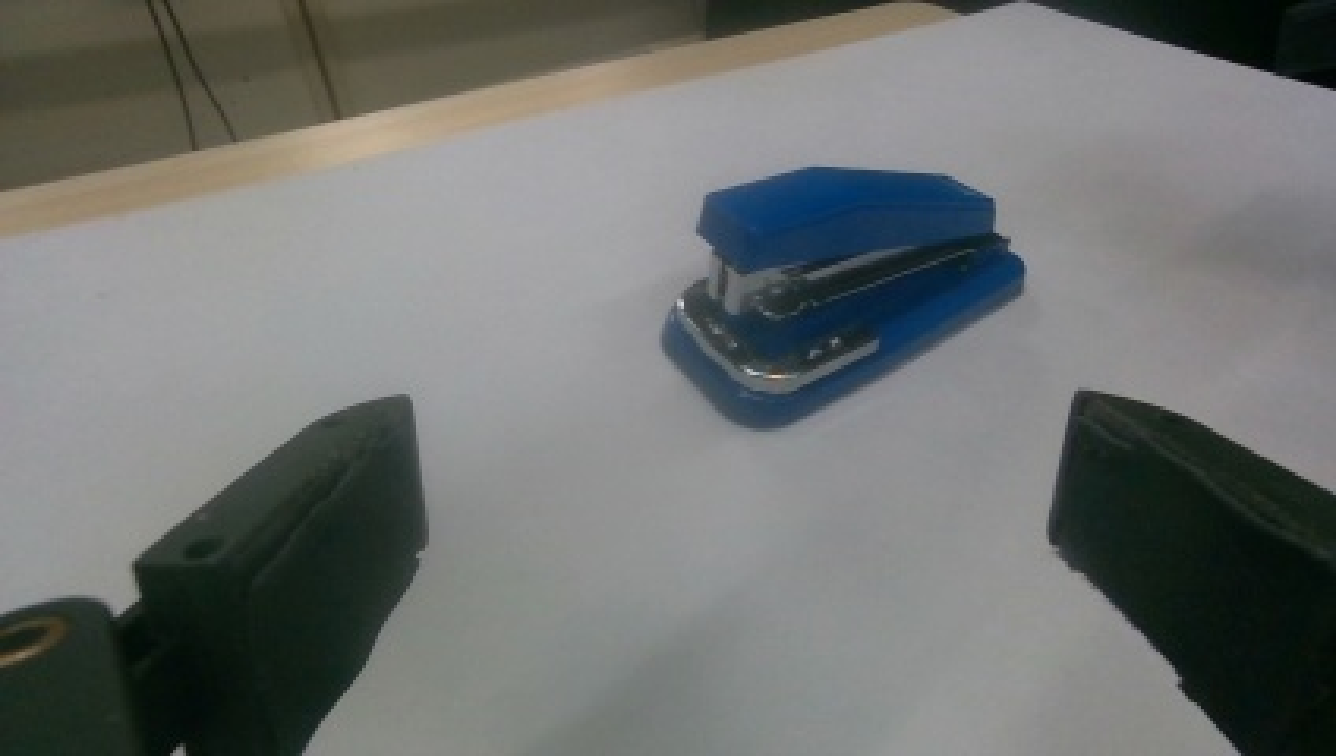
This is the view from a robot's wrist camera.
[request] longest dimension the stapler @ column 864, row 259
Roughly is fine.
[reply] 4 in
